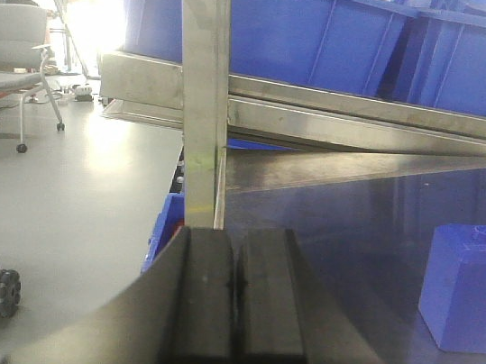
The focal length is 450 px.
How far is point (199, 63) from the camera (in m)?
0.585
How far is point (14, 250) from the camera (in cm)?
140.0
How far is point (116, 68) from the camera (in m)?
0.633
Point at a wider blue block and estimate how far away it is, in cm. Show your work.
Location: (471, 300)
Edge pixels: (467, 351), (475, 226)
Apparent span = √((475 − 467)² + (351 − 226)²) = 125 px
Actual span ≈ 7.8 cm
Depth = focal length × actual span ÷ apparent span = 450 × 7.8 ÷ 125 = 28.1 cm
